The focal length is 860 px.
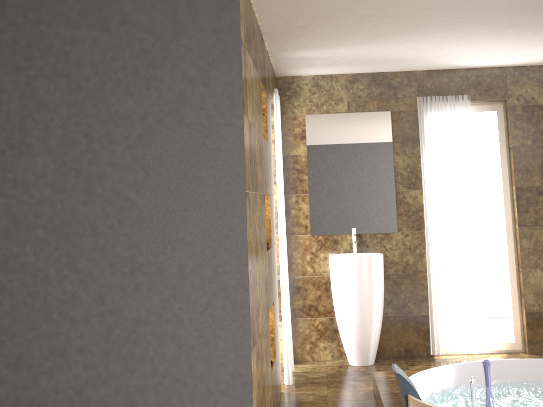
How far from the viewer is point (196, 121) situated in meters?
3.99

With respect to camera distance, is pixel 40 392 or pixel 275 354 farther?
pixel 275 354

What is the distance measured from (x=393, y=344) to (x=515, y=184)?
176cm

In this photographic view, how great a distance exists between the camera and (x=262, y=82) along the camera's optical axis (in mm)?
5592

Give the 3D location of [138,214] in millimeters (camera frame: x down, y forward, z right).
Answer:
(45, 4013, -609)

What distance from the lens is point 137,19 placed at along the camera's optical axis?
13.1 feet

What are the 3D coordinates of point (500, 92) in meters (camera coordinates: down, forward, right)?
(-0.99, 7.69, 2.05)

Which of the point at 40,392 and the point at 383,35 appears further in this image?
the point at 383,35

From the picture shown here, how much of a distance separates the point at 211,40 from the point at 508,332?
6.13 m

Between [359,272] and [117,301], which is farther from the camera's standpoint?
[359,272]

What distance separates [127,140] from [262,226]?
130 cm

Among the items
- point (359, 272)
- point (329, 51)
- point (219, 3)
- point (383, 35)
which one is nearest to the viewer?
point (219, 3)

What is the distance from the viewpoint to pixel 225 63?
3988 mm

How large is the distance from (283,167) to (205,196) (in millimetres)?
3838

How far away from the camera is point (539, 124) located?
7.68 metres

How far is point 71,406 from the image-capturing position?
403 centimetres

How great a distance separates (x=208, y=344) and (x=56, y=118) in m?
1.25

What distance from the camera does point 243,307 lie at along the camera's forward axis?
3.99 metres

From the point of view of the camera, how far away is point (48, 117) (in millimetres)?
4032

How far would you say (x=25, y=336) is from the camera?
4.04 meters

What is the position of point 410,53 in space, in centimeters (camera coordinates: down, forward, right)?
(-119, 678, 111)

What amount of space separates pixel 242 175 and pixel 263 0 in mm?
1270

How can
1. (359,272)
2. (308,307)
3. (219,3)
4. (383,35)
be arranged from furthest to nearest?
(308,307)
(359,272)
(383,35)
(219,3)
